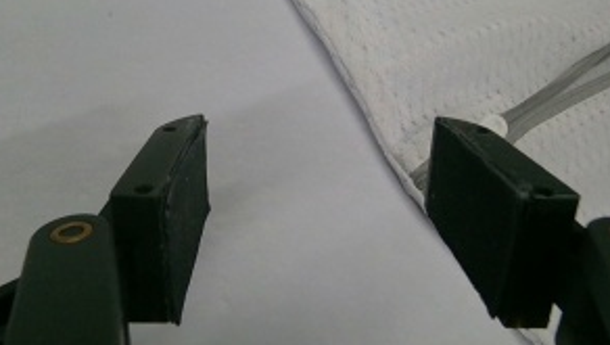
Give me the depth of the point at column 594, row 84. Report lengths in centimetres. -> ~22.7 cm
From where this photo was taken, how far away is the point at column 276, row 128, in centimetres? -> ~15.4 cm
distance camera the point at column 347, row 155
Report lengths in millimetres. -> ~162 mm
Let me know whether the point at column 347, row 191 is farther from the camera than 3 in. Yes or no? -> Yes
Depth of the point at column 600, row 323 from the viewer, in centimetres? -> ~6.4 cm
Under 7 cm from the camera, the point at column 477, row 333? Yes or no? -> No
